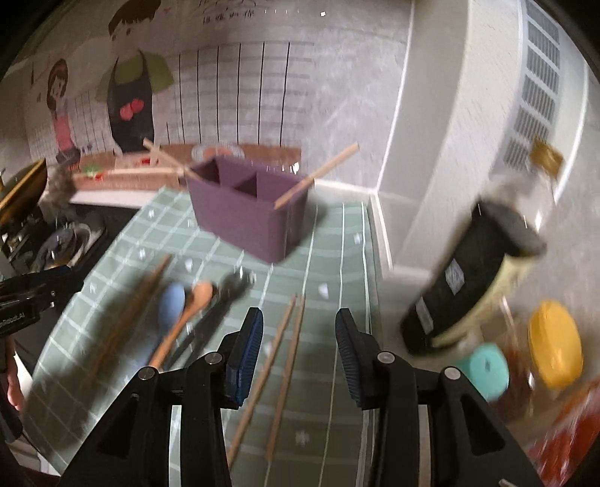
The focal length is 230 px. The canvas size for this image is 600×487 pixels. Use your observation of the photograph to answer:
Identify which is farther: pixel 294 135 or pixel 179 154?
pixel 179 154

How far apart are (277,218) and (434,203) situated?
17.6cm

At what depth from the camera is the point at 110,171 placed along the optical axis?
44.3cm

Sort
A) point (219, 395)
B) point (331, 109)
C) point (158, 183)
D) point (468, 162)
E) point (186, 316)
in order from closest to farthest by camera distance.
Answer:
point (219, 395) → point (468, 162) → point (186, 316) → point (331, 109) → point (158, 183)

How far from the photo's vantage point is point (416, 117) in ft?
0.734

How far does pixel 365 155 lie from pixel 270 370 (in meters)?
0.360

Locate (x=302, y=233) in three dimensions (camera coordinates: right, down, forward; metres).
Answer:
(0.006, -0.034, 0.385)

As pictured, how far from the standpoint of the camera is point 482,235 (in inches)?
5.45

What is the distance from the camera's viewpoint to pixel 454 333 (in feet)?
0.625

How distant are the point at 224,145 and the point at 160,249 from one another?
0.224 m

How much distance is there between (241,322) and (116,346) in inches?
6.91

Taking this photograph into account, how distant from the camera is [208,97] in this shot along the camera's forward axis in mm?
321

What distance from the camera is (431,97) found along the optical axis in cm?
17.6

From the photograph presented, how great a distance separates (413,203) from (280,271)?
198mm

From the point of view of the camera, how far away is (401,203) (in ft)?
0.896

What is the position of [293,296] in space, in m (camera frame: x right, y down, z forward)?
(-0.008, 0.054, 0.296)

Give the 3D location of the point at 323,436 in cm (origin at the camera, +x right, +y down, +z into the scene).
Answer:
(2.4, 17.6, 17.0)

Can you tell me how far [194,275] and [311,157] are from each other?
0.276 m

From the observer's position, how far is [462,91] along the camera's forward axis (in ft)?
0.391

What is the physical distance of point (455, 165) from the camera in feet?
0.551

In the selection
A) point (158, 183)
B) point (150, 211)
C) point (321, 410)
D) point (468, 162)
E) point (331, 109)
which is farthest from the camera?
point (158, 183)

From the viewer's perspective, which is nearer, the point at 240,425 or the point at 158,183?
the point at 240,425
